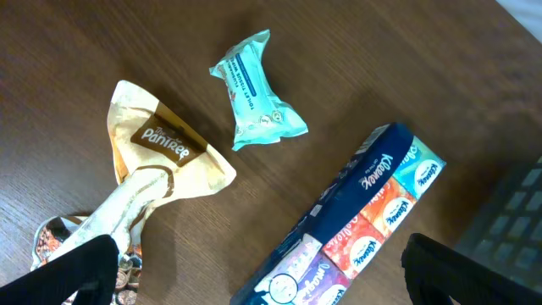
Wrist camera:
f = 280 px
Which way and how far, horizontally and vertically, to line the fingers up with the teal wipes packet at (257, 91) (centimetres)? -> left 1.4 cm, up 0.4 cm
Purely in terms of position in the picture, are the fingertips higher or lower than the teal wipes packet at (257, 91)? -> lower
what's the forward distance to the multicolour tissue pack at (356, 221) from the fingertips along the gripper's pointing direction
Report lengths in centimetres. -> 14.7 cm
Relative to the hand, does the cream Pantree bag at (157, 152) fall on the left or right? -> left
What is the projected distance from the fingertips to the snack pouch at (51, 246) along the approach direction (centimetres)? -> 13.4 cm
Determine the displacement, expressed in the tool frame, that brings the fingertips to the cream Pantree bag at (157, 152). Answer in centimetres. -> left 11.2 cm, down 4.6 cm, forward 17.1 cm
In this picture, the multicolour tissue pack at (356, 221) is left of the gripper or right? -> right
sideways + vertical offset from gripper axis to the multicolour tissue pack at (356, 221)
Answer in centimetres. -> right 8.5 cm, down 11.0 cm
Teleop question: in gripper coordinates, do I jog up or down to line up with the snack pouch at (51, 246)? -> down
